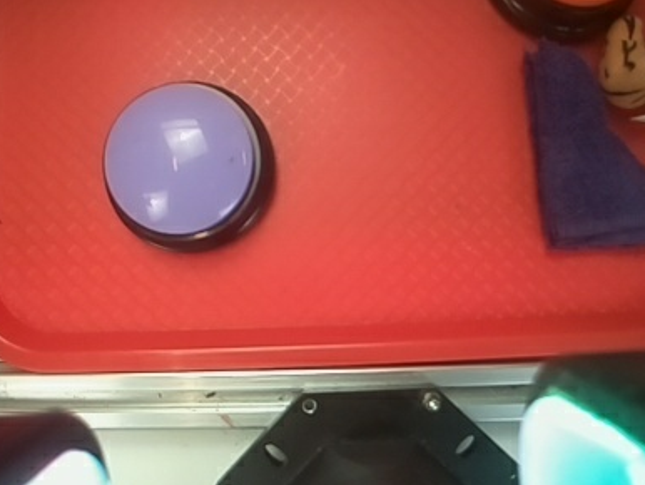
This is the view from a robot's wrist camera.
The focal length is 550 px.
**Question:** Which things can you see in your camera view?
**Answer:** I can see a red tray, a purple button, a folded purple-blue cloth, part of a round black-rimmed orange object, a tan object with dark markings, and a black bracket below the tray.

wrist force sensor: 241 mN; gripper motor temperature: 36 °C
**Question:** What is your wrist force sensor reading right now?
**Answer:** My wrist force sensor reads 241 mN.

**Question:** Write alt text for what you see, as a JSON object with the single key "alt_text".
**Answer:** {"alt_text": "A red tray seen from above, with a domed purple button on the left and a folded dark cloth on the right."}

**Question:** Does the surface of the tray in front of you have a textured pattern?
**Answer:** Yes, the tray has a woven-looking texture.

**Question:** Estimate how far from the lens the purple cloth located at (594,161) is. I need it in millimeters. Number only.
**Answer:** 284

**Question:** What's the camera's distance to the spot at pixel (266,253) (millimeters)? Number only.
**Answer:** 297

